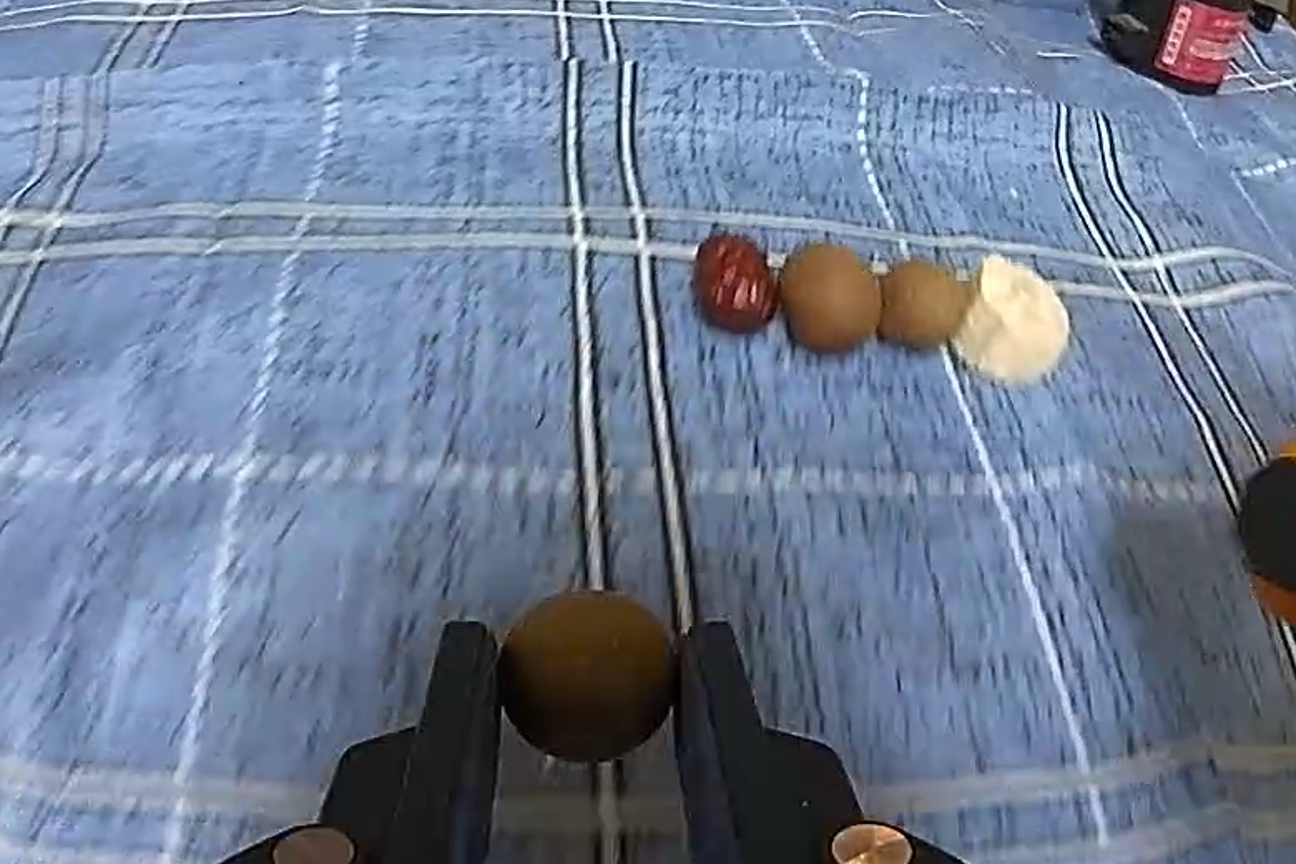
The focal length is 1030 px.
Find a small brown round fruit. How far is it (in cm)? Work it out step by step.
Position in the image: (590, 675)
Edges: (587, 590), (587, 761)
Size in the image = 761 - 590 = 171 px
Actual size ≈ 2.0 cm
Distance from the camera = focal length * actual size / size in the image = 1030 * 2.0 / 171 = 12.0 cm
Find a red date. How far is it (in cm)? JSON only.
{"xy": [738, 293], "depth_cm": 22.9}
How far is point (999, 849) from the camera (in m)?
0.15
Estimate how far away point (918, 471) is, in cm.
20.9
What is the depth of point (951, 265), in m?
0.26
